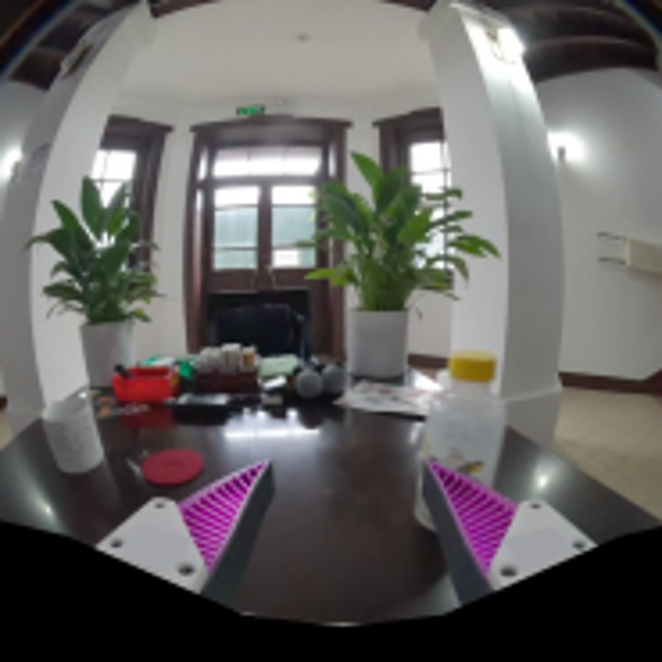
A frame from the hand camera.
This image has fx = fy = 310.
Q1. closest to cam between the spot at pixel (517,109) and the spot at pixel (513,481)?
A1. the spot at pixel (513,481)

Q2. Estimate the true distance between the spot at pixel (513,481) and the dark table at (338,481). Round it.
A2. 0.21 m

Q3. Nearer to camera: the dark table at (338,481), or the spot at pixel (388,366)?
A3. the dark table at (338,481)

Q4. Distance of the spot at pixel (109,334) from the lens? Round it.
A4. 0.60 m

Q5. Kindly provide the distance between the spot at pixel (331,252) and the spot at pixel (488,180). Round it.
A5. 2.50 m

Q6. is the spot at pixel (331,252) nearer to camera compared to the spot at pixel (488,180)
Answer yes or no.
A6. no

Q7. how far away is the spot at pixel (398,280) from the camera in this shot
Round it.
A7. 0.75 m

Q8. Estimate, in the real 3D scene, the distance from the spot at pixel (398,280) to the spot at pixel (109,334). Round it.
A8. 0.72 m

